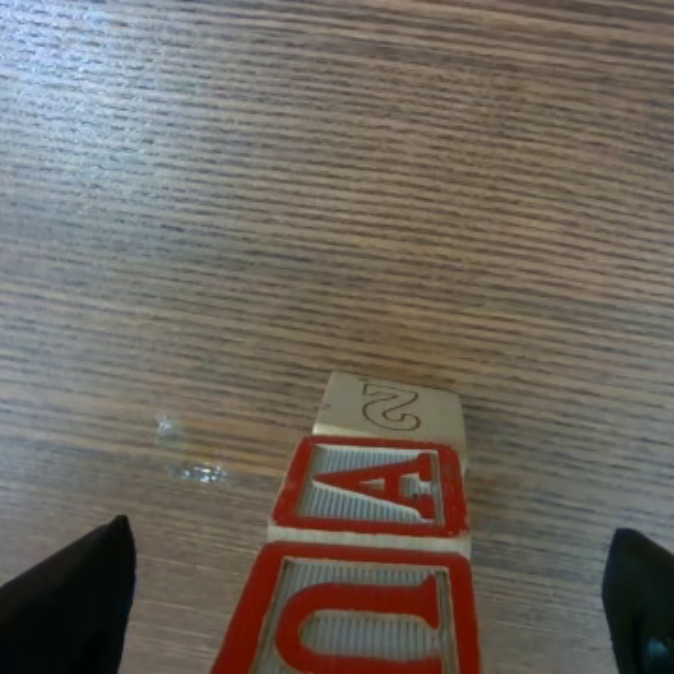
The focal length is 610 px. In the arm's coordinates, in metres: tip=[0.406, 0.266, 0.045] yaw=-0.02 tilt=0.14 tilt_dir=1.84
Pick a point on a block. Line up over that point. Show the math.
Block: at (349, 609)
Where the gripper would land: (369, 558)
Offset right in the picture ≈ -0.002 m
Offset up in the picture ≈ 0.006 m (as if seen from straight overhead; perspective puts the point's pixel below the landing spot)
Picture right, in the arm's axes = (cos(yaw), sin(yaw)) = (cos(-0.02), sin(-0.02)) = (1.000, -0.020)
Picture up, in the arm's axes = (-sin(yaw), cos(yaw)) = (0.020, 1.000)
Move = offset right · picture right + offset up · picture up = -0.002 · (1.000, -0.020) + 0.006 · (0.020, 1.000) = (-0.002, 0.006) m
Target = tip + move = (0.406, 0.266) + (-0.002, 0.006) = (0.404, 0.272) m
Length of the move = √((-0.002)² + 0.006²) = 0.006 m
Lined up before moving (within 0.02 m)? 0.006 < 0.02, so yes
